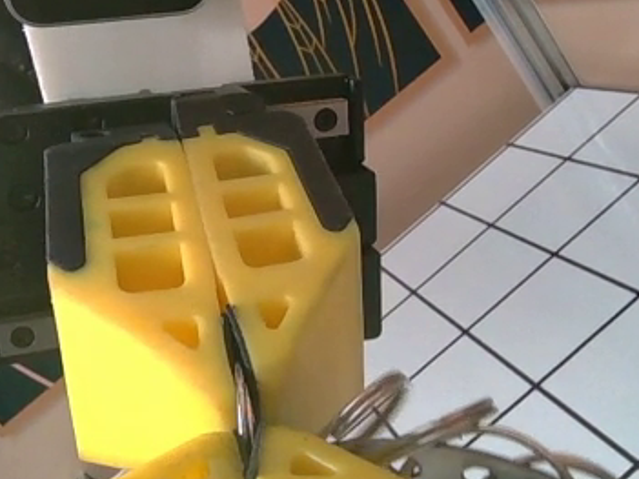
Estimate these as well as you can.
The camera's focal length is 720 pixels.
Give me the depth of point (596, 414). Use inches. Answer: approx. 19 in
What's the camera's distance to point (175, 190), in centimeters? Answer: approx. 12 cm
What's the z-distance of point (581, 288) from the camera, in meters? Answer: approx. 0.58 m
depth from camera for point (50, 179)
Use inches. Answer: approx. 5 in
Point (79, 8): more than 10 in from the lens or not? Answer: no
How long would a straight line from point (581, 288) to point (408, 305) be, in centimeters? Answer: approx. 17 cm
